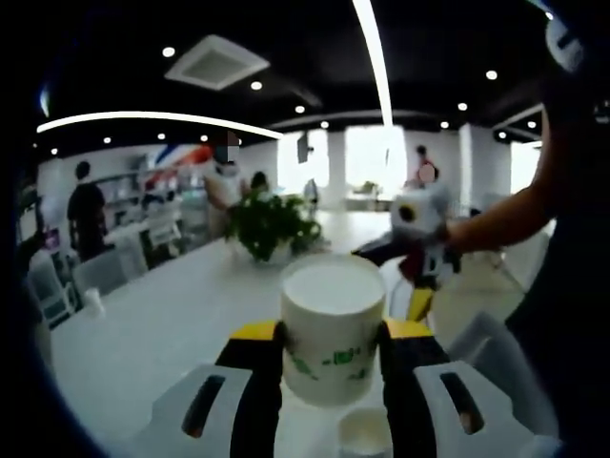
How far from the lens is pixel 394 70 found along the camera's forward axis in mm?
2260

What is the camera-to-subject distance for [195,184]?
14.435 ft

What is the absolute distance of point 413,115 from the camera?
3.80 m

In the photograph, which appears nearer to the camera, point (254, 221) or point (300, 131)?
point (254, 221)

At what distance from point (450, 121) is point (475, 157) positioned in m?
1.09

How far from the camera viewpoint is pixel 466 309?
1.50m

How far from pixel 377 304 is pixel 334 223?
4.716 feet

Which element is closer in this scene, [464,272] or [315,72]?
[464,272]

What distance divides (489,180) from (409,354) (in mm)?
5195

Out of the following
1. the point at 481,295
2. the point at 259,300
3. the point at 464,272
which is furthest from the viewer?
the point at 464,272

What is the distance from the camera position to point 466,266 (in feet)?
7.40

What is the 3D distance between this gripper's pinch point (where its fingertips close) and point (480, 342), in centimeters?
32.8

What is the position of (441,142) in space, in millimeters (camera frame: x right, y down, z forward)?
(3021, -2365, 4255)

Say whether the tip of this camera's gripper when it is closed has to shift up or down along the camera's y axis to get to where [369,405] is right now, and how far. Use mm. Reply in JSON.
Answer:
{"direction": "down", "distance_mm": 245}

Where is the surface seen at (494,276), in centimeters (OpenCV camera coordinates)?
(216.6, 53.9, 189.4)

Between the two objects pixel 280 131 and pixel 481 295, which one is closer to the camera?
pixel 481 295

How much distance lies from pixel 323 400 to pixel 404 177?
543.4cm

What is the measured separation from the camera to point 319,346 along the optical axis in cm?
8.2

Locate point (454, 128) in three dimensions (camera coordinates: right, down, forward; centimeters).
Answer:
(337.3, -276.1, 399.7)

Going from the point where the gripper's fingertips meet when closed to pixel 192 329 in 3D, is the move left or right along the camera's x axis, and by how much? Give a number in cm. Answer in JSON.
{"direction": "left", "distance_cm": 36.2}

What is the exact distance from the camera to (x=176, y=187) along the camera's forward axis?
3.99 meters

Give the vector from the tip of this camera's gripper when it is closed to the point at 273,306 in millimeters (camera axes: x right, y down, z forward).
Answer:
(-151, 163, 436)

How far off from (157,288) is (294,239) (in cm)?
62.9

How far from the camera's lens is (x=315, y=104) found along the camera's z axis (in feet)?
12.65

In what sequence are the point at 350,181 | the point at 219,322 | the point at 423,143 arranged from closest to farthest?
the point at 219,322
the point at 423,143
the point at 350,181

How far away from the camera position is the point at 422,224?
0.24 metres

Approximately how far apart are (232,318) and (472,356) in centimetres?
58.3
